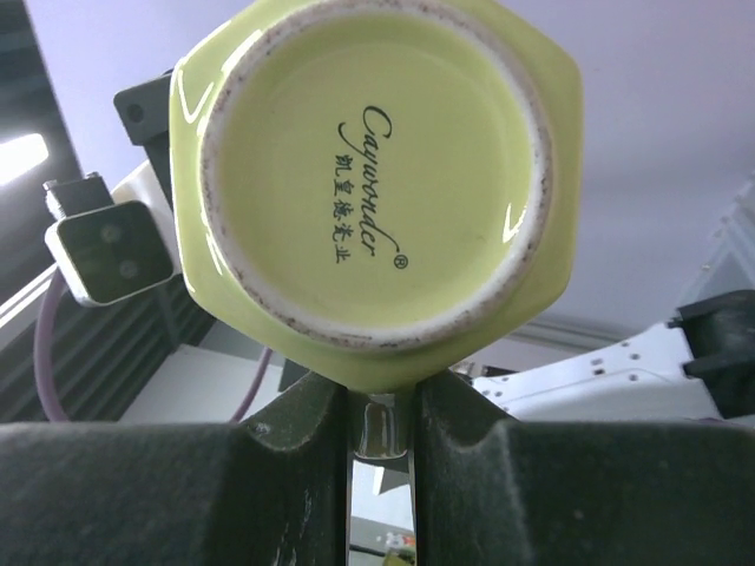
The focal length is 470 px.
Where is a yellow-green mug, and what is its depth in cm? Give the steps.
Position in the image: (375, 152)
Opposite edges: (174, 196), (577, 196)
Size in the image = 577 - 174 = 403 px
True size ≈ 6.7 cm
Depth = focal length * true size / size in the image = 470 * 6.7 / 403 = 7.8 cm
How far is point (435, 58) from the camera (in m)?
0.071
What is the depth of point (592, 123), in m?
0.526
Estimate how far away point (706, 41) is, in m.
0.454
